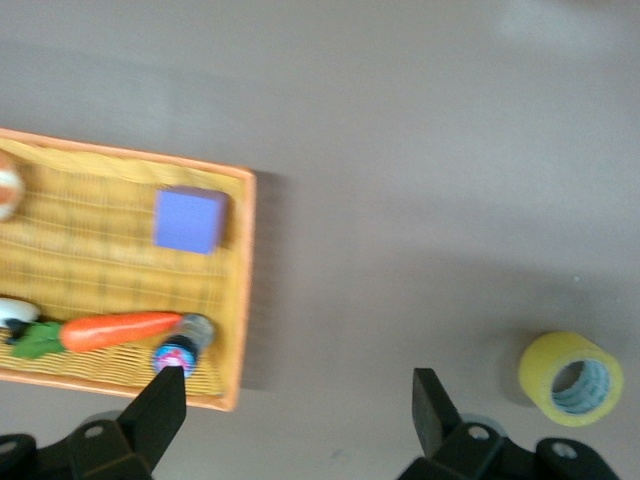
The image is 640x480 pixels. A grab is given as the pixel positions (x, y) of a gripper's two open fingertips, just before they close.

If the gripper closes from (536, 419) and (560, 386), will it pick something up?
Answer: Yes

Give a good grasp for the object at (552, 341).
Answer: [[543, 419], [558, 387]]

